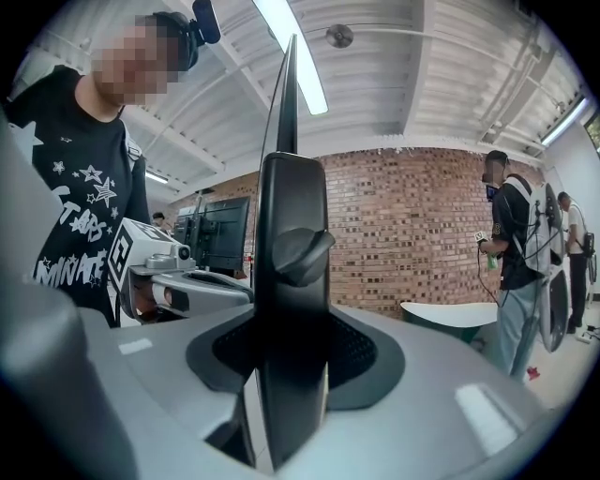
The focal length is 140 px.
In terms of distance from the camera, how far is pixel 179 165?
2.04 m

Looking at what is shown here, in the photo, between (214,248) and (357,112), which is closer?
(214,248)

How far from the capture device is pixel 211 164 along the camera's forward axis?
201.5cm

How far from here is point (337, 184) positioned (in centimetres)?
149.1

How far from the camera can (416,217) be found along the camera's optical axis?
3.890 feet

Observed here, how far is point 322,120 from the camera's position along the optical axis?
1.45 m

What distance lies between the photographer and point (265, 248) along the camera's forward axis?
3.05 inches

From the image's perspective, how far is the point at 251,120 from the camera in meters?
1.42

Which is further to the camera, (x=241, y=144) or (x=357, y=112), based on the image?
(x=241, y=144)

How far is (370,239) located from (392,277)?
0.43 metres

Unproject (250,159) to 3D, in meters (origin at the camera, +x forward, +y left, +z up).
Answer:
(2.146, 0.844, 1.282)

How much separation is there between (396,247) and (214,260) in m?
1.67

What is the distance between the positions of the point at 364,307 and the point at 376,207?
99.5 cm

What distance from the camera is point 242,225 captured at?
3.728 feet

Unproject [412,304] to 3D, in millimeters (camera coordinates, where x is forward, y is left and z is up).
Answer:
(1050, -1046, -638)

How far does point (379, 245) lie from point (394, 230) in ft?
0.70

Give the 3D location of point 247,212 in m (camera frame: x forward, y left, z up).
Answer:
(1.174, 0.467, 0.206)

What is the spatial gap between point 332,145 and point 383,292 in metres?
1.75

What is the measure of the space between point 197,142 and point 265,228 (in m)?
2.62

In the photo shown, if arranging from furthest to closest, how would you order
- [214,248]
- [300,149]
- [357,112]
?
[300,149] > [357,112] > [214,248]

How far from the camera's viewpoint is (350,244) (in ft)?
4.48

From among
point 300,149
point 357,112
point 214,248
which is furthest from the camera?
point 300,149

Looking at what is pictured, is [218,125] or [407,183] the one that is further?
[218,125]
